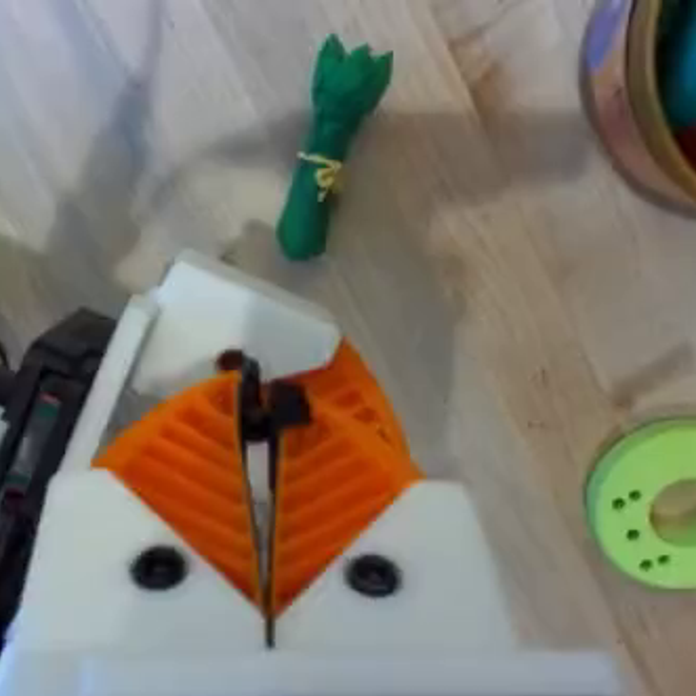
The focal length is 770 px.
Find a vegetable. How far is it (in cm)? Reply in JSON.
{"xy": [324, 127], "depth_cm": 35.0}
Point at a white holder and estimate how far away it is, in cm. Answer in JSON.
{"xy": [202, 305], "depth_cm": 21.5}
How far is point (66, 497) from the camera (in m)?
0.156
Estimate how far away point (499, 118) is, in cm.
36.2
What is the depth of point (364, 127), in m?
0.369
